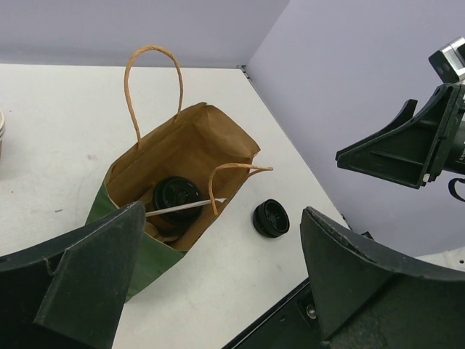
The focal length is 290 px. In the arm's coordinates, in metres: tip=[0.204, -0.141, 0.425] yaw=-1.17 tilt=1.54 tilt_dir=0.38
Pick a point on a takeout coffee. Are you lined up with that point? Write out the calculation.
Takeout coffee: pixel (176, 196)
Spot straight below the gripper: (97, 329)
Offset right in the picture ≈ 0.056 m
Offset up in the picture ≈ 0.187 m
Picture right, in the arm's axes = (cos(yaw), sin(yaw)) = (cos(-1.17), sin(-1.17)) = (0.390, -0.921)
Picture up, in the arm's axes = (-sin(yaw), cos(yaw)) = (0.921, 0.390)
Move = offset right × picture right + offset up × picture up = 0.056 × (0.390, -0.921) + 0.187 × (0.921, 0.390) = (0.194, 0.021) m
Goal = tip + move = (0.204, -0.141) + (0.194, 0.021) = (0.398, -0.120) m
Length of the move = √(0.194² + 0.021²) = 0.195 m
Lined up (within 0.02 m)? 0.195 ≥ 0.02, so no
